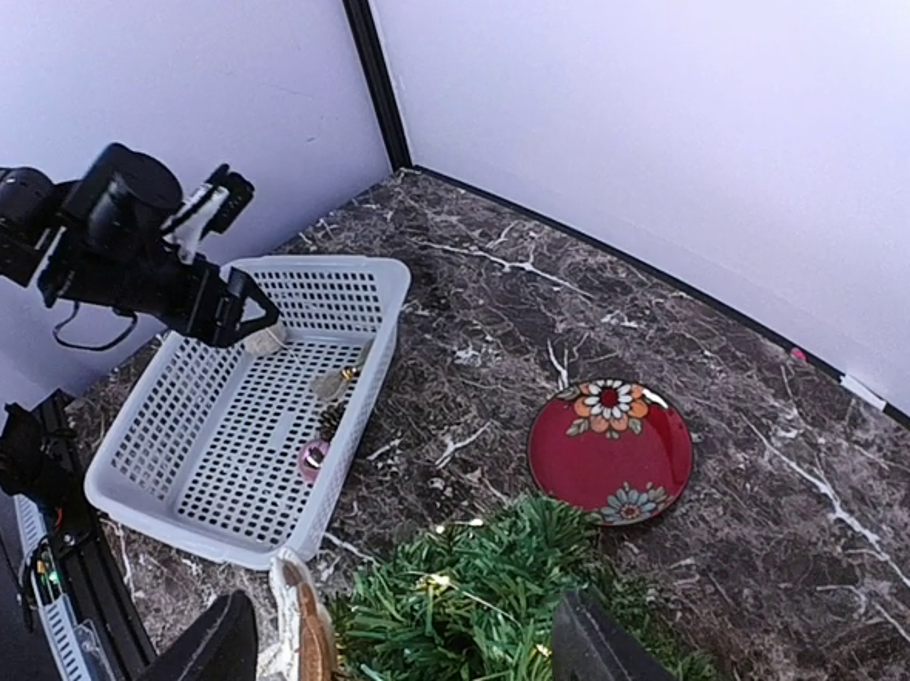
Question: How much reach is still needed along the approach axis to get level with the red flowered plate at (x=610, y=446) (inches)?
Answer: 12.8in.

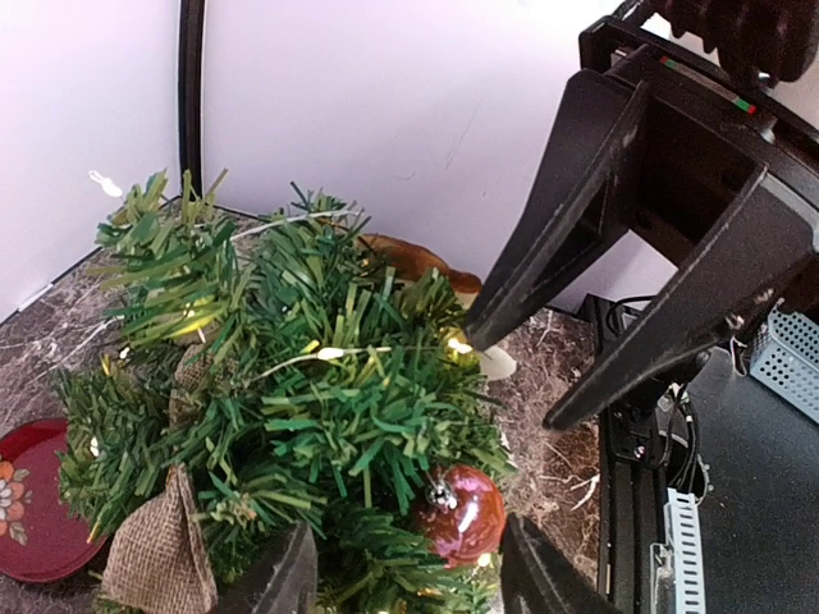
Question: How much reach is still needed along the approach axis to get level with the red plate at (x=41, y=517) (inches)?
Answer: 3.7in.

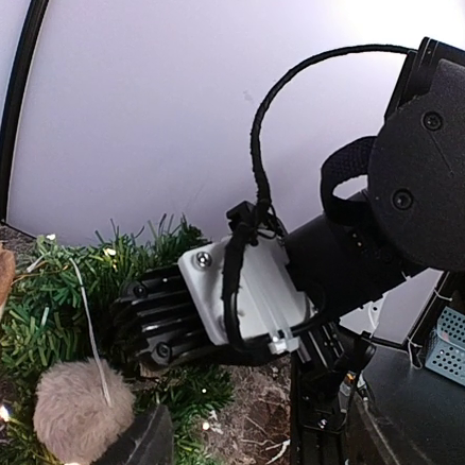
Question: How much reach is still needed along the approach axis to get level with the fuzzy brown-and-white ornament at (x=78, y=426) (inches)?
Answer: 1.0in.

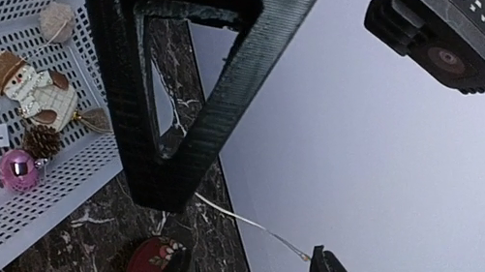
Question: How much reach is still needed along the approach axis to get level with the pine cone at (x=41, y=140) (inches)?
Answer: 8.1in.

